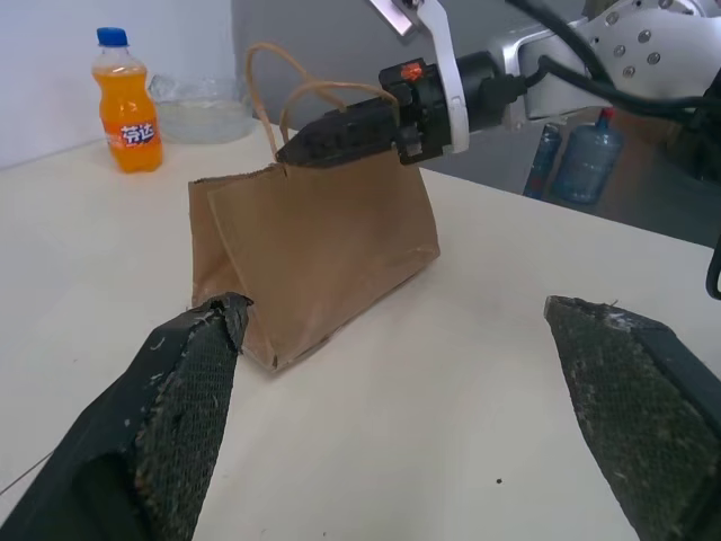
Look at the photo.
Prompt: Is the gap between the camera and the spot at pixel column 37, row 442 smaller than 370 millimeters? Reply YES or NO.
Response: YES

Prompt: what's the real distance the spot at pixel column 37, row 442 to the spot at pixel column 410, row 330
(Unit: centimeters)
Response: 25.3 centimeters

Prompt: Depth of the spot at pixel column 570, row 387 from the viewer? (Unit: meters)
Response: 0.092 meters

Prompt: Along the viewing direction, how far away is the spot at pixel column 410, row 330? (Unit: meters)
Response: 0.354 meters

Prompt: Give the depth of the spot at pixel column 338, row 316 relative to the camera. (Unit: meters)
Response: 0.337 meters

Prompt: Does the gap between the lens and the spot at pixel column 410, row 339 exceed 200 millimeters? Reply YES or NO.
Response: YES

